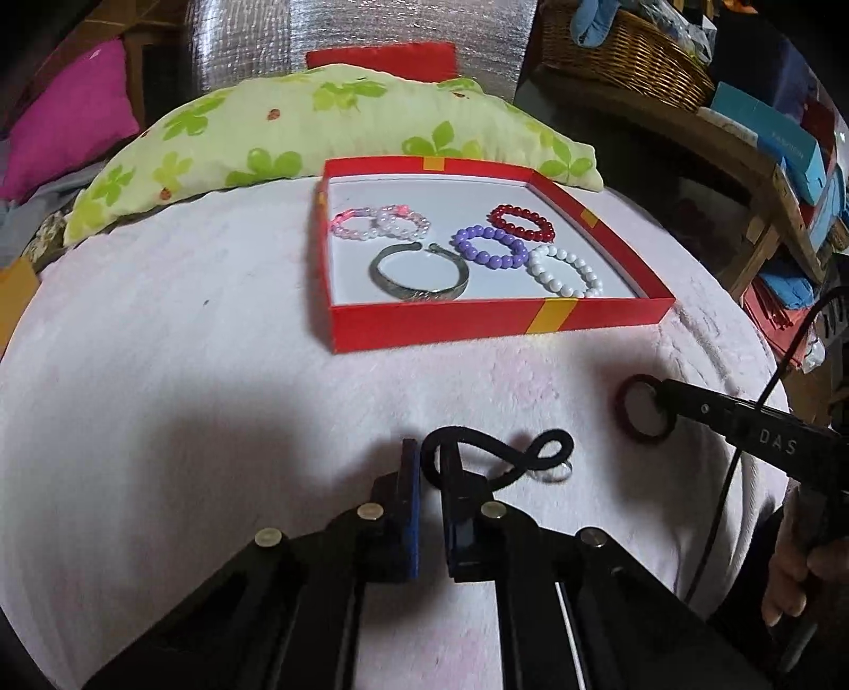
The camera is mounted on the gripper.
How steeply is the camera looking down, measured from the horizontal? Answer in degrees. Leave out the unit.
48
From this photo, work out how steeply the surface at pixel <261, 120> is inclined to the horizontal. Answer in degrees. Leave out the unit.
42
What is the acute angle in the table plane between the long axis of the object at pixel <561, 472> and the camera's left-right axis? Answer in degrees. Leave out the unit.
12
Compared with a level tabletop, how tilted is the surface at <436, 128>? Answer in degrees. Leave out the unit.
66
